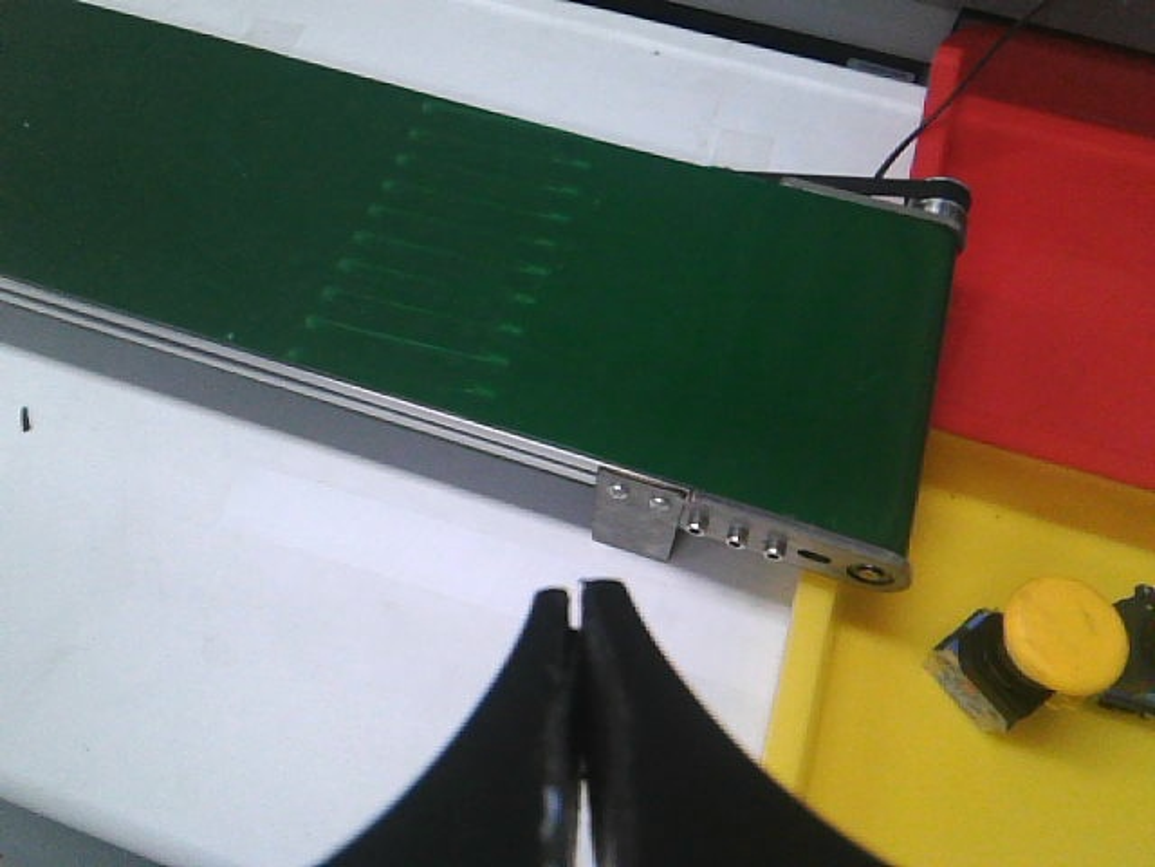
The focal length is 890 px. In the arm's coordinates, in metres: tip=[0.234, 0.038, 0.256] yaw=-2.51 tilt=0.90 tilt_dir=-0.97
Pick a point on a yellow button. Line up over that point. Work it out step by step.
Yellow button: pixel (1065, 636)
Spot straight below the gripper: (571, 847)
Offset right in the picture ~ 0.158 m
Offset up in the picture ~ 0.052 m
Picture right, in the arm's axes = (cos(yaw), sin(yaw)) = (cos(-2.51), sin(-2.51)) = (-0.807, -0.590)
Picture up, in the arm's axes = (-sin(yaw), cos(yaw)) = (0.590, -0.807)
Move = offset right * picture right + offset up * picture up = 0.158 * (-0.807, -0.590) + 0.052 * (0.590, -0.807) = (-0.097, -0.135) m
Goal = tip + move = (0.234, 0.038) + (-0.097, -0.135) = (0.137, -0.097) m
Length of the move = sqrt((-0.097)**2 + (-0.135)**2) = 0.166 m
Lined up before moving (within 0.02 m)? 0.166 >= 0.02, so no
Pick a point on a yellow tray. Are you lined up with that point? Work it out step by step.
Yellow tray: pixel (872, 745)
Spot straight below the gripper: (571, 847)
Offset right in the picture ~ 0.116 m
Offset up in the picture ~ 0.034 m
Picture right, in the arm's axes = (cos(yaw), sin(yaw)) = (cos(-2.51), sin(-2.51)) = (-0.807, -0.590)
Picture up, in the arm's axes = (-sin(yaw), cos(yaw)) = (0.590, -0.807)
Move = offset right * picture right + offset up * picture up = 0.116 * (-0.807, -0.590) + 0.034 * (0.590, -0.807) = (-0.074, -0.096) m
Goal = tip + move = (0.234, 0.038) + (-0.074, -0.096) = (0.160, -0.058) m
Length of the move = sqrt((-0.074)**2 + (-0.096)**2) = 0.121 m
Lined up (within 0.02 m)? 0.121 >= 0.02, so no
